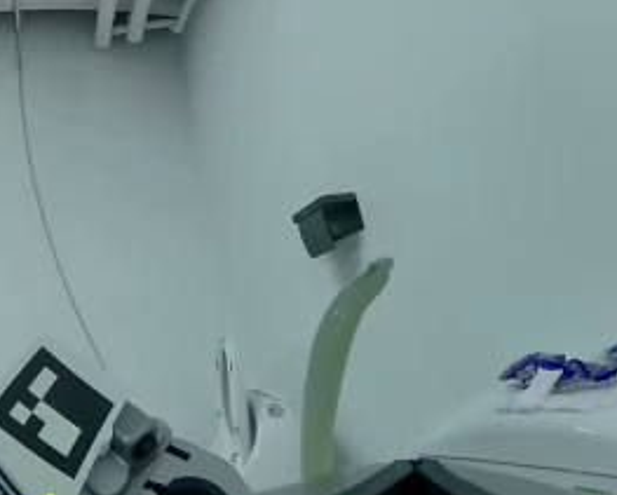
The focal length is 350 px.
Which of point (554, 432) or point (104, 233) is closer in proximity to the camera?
point (554, 432)

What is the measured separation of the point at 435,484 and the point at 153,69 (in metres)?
2.432

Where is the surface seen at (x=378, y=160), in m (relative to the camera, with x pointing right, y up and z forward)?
(0.162, 0.212, 0.845)

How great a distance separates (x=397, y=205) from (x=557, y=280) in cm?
40.7

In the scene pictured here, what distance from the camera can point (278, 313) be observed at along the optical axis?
55.71 inches

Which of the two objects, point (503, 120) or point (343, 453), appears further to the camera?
point (343, 453)

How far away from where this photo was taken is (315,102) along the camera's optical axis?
1.035 m

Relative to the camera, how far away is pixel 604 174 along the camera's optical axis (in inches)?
16.46

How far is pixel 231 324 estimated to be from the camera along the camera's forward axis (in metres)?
1.831

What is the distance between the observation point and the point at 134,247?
1.769 meters

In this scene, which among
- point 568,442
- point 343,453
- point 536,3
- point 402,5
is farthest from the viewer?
point 343,453

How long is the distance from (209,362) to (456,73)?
162.3cm

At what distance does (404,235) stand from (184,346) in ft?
4.371

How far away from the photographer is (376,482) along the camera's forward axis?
0.289 feet

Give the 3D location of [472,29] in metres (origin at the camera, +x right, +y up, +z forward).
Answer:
(0.285, 0.434, 0.586)

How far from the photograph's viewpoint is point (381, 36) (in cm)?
79.0

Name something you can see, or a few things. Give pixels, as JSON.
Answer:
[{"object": "handle", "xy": [324, 353]}]

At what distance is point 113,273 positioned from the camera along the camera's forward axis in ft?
5.573
